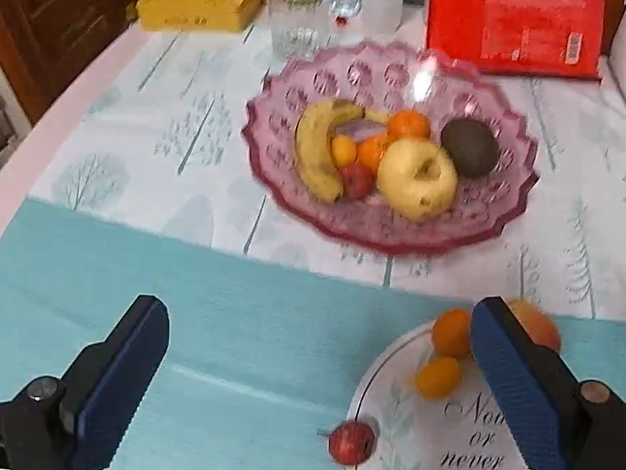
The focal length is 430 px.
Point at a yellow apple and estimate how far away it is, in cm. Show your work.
Location: (418, 178)
Opposite edges: (380, 161), (455, 196)
Apparent span = sqrt((455 - 380)^2 + (196 - 161)^2) = 83 px
Physical span: about 7.2 cm
Depth = focal length * physical span / apparent span = 430 * 7.2 / 83 = 37.3 cm
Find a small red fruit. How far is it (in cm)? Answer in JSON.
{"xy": [351, 441], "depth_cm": 24.8}
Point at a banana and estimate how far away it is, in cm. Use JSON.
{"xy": [317, 149], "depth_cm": 38.3}
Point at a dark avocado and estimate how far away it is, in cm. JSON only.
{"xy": [470, 149], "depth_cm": 36.3}
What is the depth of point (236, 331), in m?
0.330
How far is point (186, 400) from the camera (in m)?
0.292
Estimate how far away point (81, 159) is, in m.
0.447
